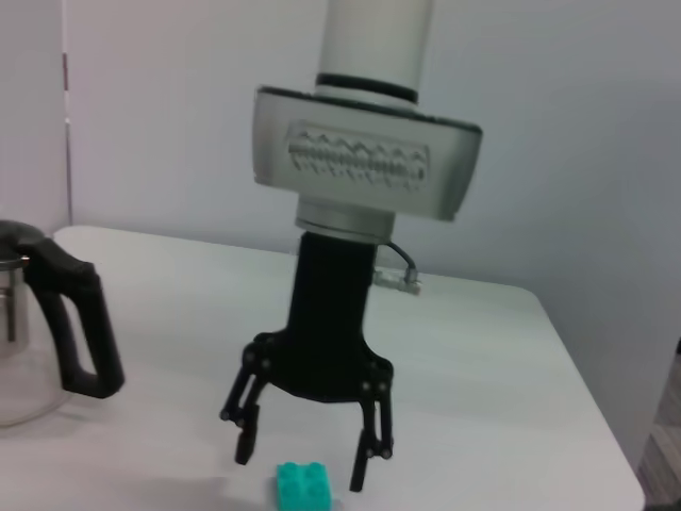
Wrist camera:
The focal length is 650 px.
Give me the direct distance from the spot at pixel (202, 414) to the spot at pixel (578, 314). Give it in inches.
approximately 22.6in
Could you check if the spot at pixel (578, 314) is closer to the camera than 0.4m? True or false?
false
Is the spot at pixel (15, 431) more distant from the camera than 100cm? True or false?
false
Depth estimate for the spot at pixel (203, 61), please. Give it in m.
approximately 0.756m
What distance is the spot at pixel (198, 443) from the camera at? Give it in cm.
approximately 44.1cm
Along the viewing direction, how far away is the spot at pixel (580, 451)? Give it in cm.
approximately 49.2cm
